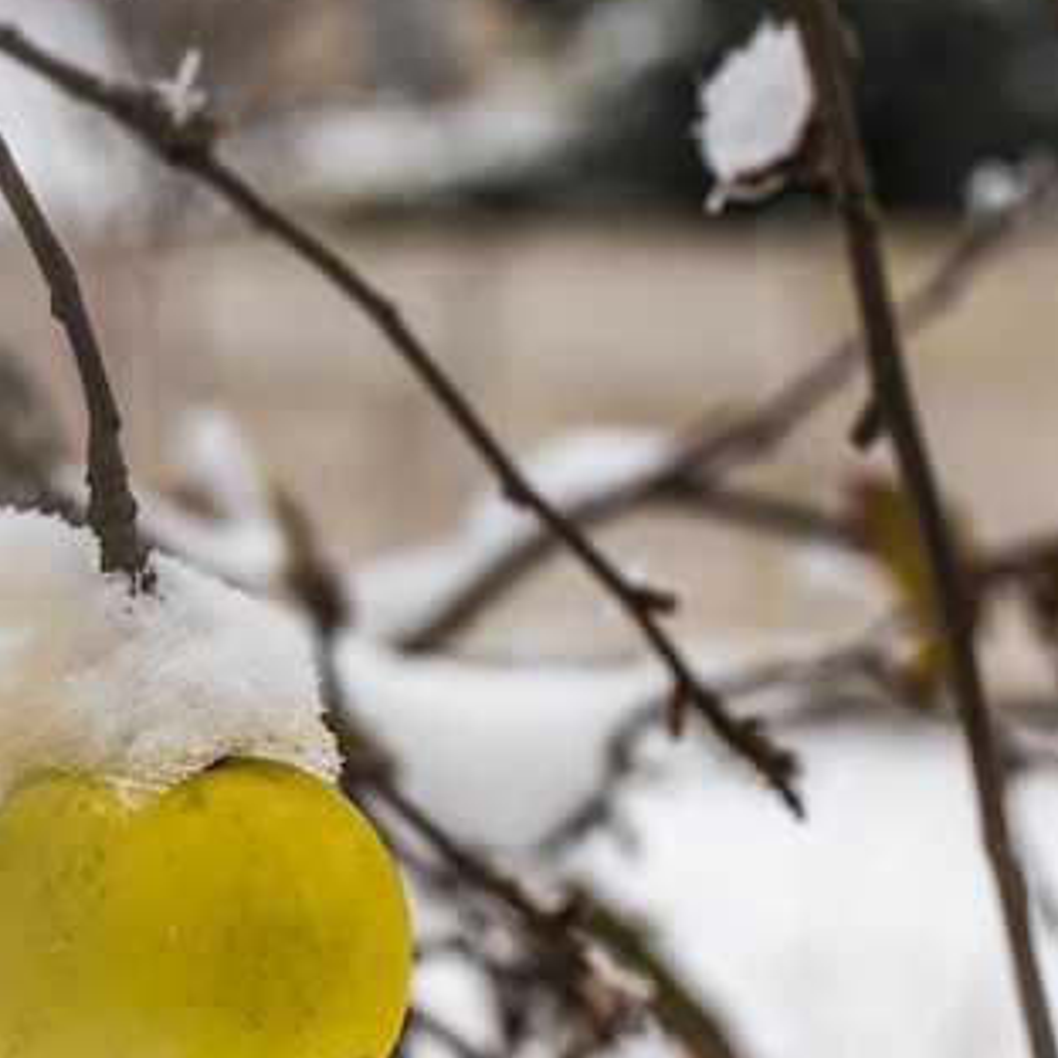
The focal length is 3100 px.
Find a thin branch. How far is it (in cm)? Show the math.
Pixel: (93, 381)
Edges: (1, 140), (140, 588)
Apparent size = sqrt((140 - 1)**2 + (588 - 140)**2) = 469 px
True size ~ 6.3 cm
Distance = focal length * true size / apparent size = 3100 * 6.3 / 469 = 41.6 cm
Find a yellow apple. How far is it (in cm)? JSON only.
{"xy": [174, 964], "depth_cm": 39.4}
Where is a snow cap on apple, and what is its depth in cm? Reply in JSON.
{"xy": [103, 662], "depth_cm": 42.3}
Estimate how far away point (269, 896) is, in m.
0.399
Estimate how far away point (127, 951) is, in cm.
39.3
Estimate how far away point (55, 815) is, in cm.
40.7
